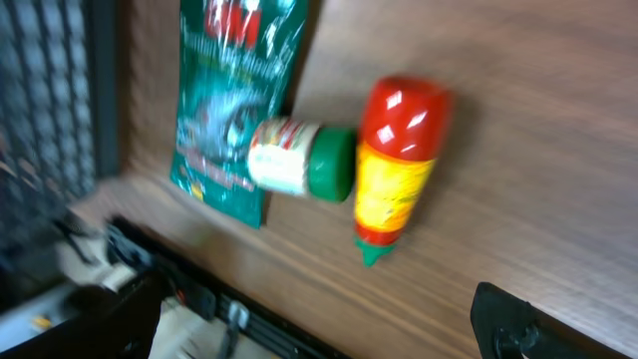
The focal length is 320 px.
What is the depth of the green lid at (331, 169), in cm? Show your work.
Actual size ≈ 6.1 cm
Edge pixels: (329, 201), (334, 127)
Size in the image = √((334 - 329)² + (201 - 127)²) = 74 px
Distance from the camera = focal length × actual size / size in the image = 320 × 6.1 / 74 = 26.4 cm
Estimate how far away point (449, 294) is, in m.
0.322
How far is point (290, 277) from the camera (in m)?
0.408
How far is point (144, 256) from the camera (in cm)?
48.4
